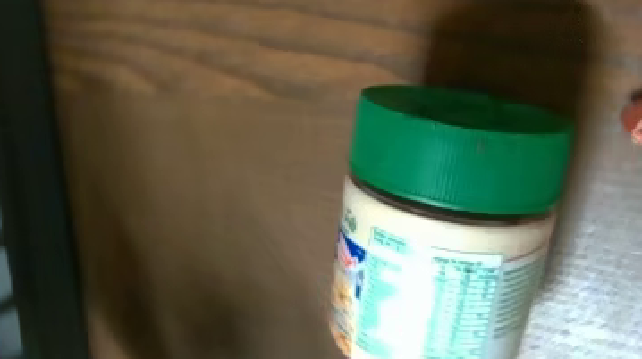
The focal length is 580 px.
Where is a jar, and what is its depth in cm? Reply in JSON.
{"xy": [458, 152], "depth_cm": 14.8}
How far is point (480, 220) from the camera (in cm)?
15.3
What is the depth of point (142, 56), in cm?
29.1
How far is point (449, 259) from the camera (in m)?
0.155
